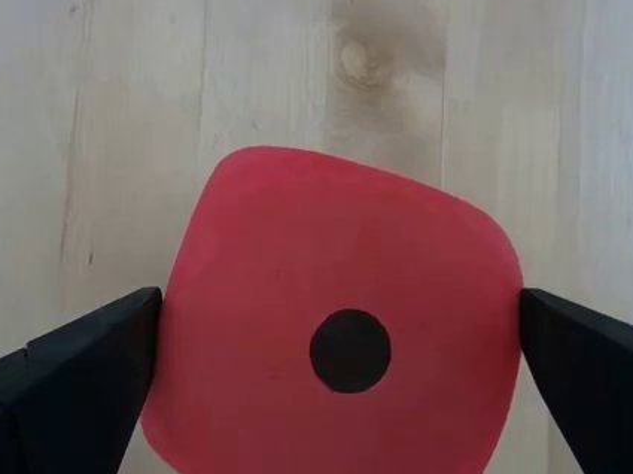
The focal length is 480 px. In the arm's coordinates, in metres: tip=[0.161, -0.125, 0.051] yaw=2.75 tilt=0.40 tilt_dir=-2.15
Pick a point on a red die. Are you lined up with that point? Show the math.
Red die: at (334, 333)
Going straight down, the gripper lands at: (335, 310)
Gap right in the image ~ -0.002 m
Gap up in the image ~ -0.004 m
Image right, in the arm's axes = (cos(yaw), sin(yaw)) = (cos(2.75), sin(2.75)) = (-0.924, 0.382)
Image up, in the arm's axes = (-sin(yaw), cos(yaw)) = (-0.382, -0.924)
Move = gap right * image right + gap up * image up = -0.002 * (-0.924, 0.382) + (-0.004) * (-0.382, -0.924) = (0.003, 0.003) m
Target = tip + move = (0.161, -0.125) + (0.003, 0.003) = (0.164, -0.122) m
Length of the move = sqrt(0.003**2 + 0.003**2) = 0.004 m
Lined up (within 0.02 m)? 0.004 < 0.02, so yes
